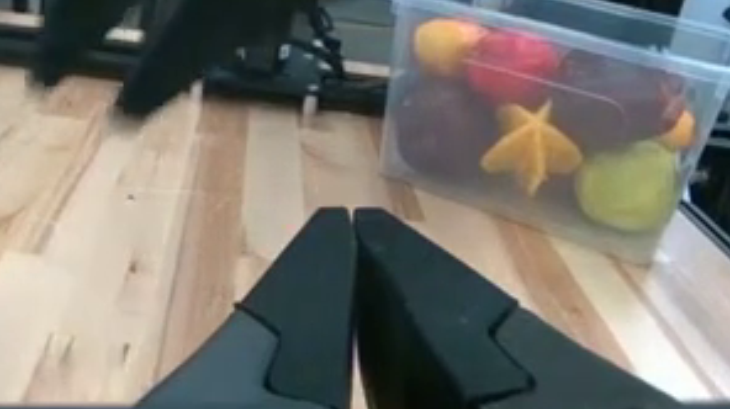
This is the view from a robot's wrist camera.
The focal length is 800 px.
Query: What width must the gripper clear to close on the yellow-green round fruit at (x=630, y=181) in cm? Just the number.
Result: 6.6
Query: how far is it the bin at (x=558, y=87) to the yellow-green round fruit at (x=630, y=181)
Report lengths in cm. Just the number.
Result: 8.1
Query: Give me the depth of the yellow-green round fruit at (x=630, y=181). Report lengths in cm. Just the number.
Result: 54.8
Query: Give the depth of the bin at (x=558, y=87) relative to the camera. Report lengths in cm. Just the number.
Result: 55.1
